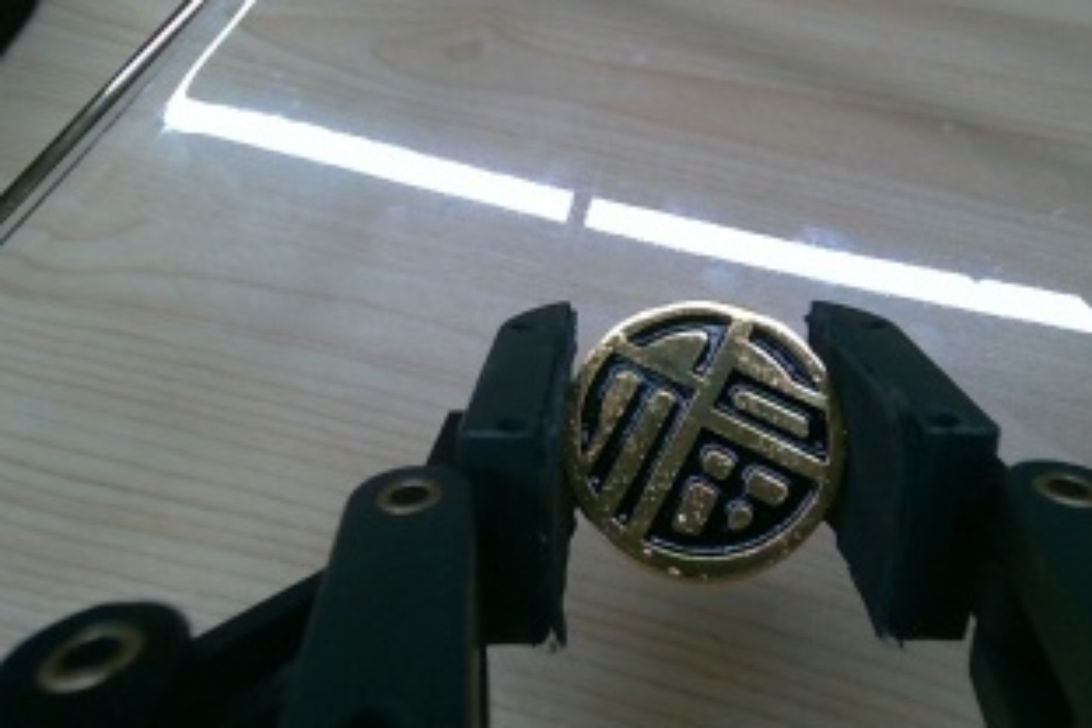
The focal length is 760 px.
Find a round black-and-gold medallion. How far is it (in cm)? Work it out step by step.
Pixel: (705, 428)
Edges: (705, 302), (705, 579)
Span in pixels = 579 − 302 = 277 px
Real span ≈ 3.1 cm
Distance from the camera = focal length × real span / span in pixels = 760 × 3.1 / 277 = 8.5 cm
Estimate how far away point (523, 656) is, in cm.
13.4
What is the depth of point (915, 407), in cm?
7.4
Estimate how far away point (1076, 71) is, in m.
0.181
